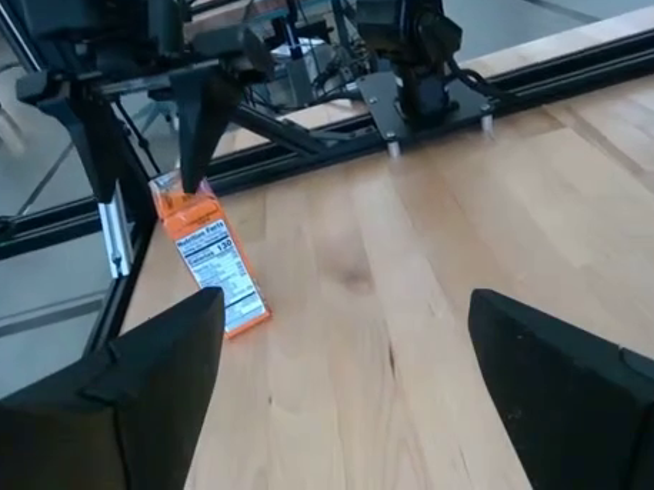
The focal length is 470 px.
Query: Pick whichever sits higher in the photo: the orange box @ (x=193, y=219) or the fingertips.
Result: the orange box @ (x=193, y=219)
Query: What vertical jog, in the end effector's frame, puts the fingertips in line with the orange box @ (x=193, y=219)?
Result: 48mm down
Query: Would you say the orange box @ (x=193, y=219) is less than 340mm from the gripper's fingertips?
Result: yes
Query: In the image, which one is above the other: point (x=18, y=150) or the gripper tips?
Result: point (x=18, y=150)
